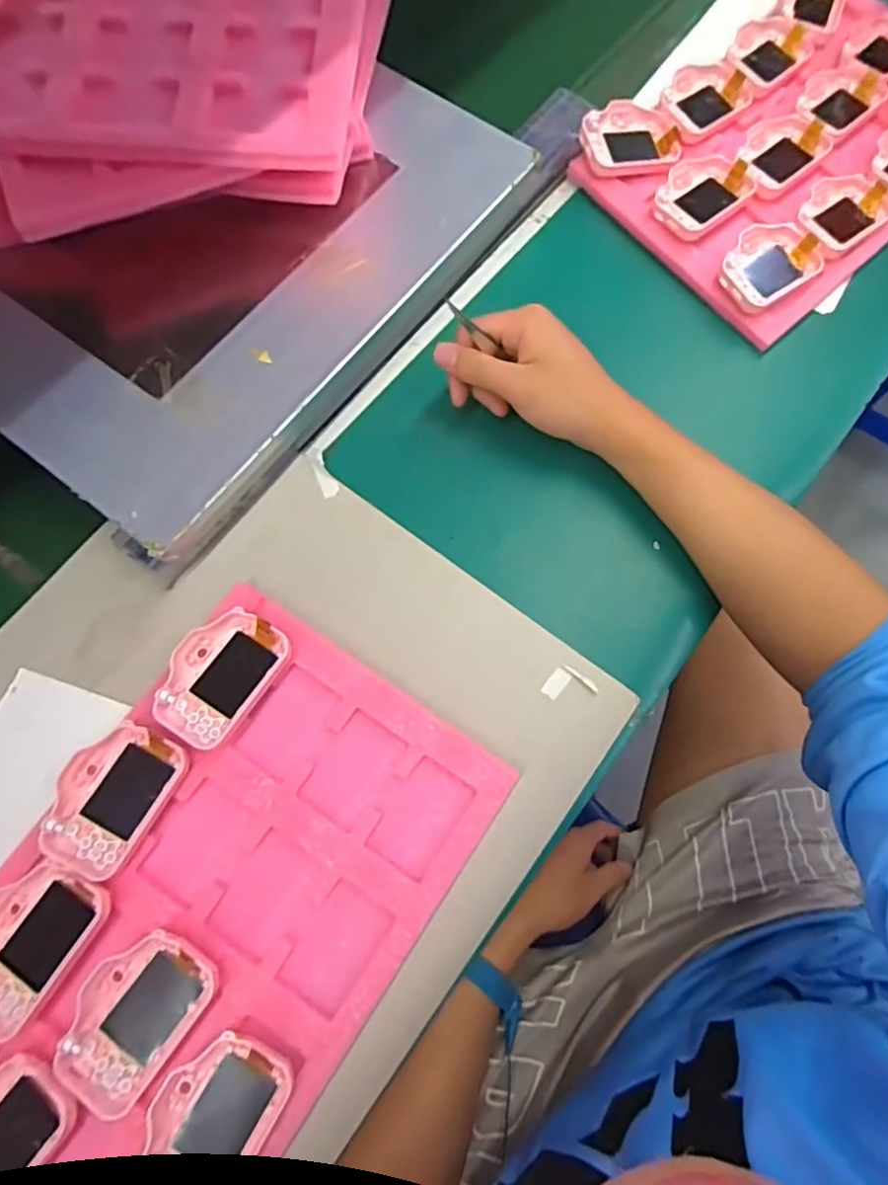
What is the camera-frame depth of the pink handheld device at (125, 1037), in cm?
34.3
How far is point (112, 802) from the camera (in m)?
0.366
